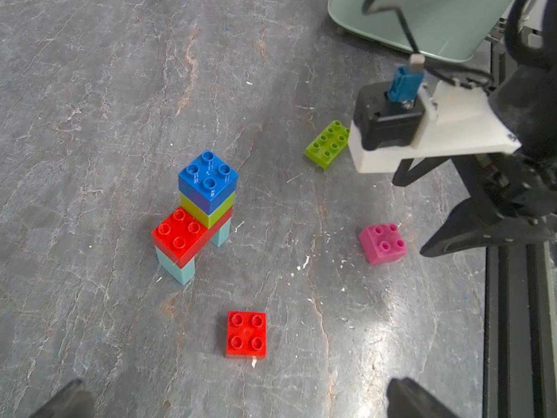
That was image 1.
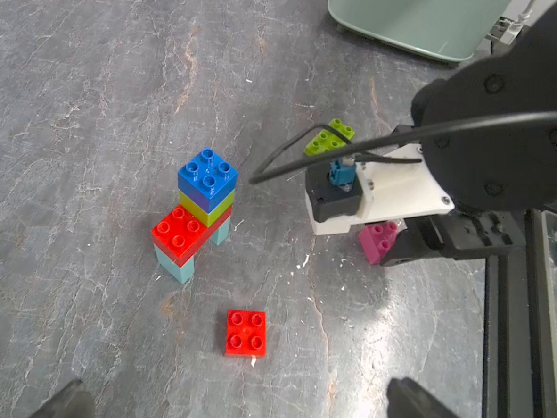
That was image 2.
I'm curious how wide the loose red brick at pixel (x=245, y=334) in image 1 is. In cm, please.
Around 3.2 cm
